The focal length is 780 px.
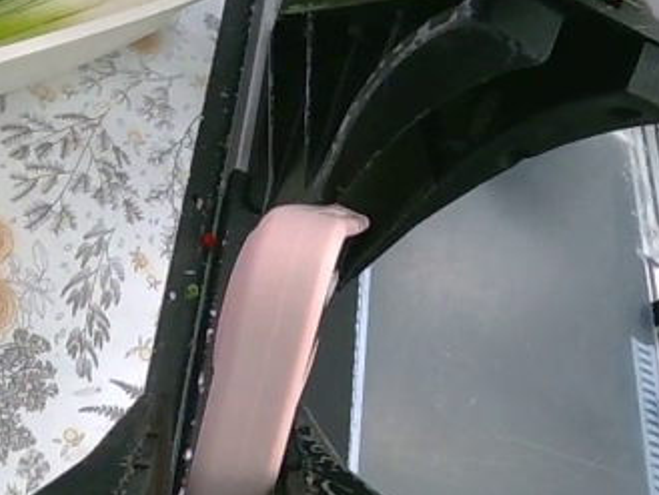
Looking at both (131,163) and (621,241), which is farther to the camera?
(621,241)

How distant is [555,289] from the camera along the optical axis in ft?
2.539

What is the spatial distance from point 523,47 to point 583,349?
640 mm

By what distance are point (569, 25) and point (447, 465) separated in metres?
0.460

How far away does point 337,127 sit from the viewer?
0.740ft

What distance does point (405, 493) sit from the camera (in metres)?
0.548

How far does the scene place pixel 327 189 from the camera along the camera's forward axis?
22.4cm

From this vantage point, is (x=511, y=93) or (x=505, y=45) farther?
(x=511, y=93)

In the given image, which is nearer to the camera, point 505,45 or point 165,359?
point 505,45

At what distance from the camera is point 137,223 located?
51.1cm

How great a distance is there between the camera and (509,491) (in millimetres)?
614

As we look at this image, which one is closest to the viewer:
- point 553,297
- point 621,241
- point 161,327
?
point 161,327

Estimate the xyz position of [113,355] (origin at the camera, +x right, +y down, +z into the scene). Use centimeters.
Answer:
(-13.0, 6.5, 45.6)

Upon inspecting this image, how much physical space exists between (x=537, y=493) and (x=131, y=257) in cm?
37.7

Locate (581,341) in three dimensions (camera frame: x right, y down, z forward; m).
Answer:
(0.235, 0.090, 0.764)

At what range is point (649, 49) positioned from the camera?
177 millimetres

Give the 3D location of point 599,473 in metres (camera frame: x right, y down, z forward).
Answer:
(0.233, 0.197, 0.695)

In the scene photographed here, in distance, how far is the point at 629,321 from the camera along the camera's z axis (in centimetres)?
83.3

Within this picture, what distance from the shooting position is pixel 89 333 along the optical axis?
0.453 meters

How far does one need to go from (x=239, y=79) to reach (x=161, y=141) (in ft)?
0.364

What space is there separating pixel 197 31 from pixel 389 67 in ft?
1.558

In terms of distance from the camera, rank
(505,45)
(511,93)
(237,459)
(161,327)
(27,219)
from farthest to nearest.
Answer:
(161,327)
(27,219)
(511,93)
(505,45)
(237,459)

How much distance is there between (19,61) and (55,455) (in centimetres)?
21.9
